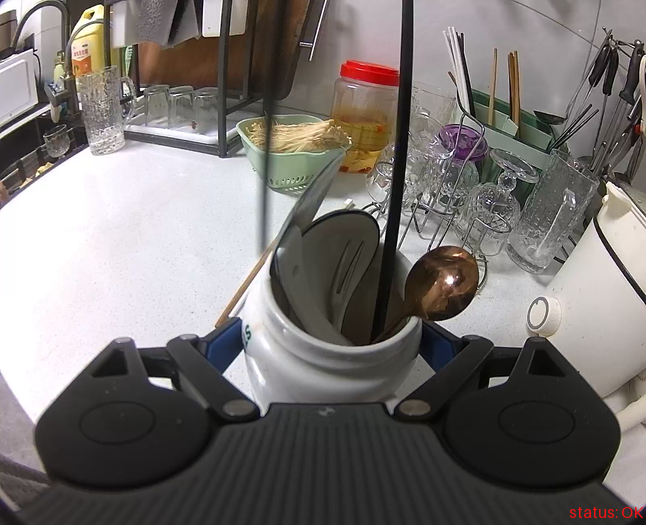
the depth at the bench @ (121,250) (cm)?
The range from the camera to the bench @ (121,250) is 26.8 centimeters.

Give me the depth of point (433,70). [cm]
In camera coordinates, point (433,70) has a depth of 40.1 centimeters.

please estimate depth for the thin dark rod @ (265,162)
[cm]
The thin dark rod @ (265,162) has a depth from the camera of 34.3 centimeters.

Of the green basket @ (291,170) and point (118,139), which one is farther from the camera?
When point (118,139) and the green basket @ (291,170) are compared by camera distance, the farther is point (118,139).

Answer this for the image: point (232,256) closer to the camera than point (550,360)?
no

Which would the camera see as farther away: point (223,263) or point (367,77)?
Between point (223,263) and point (367,77), the object deeper in the scene is point (367,77).

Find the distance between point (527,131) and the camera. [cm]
The estimated depth of point (527,131) from the camera is 34.7 centimeters.

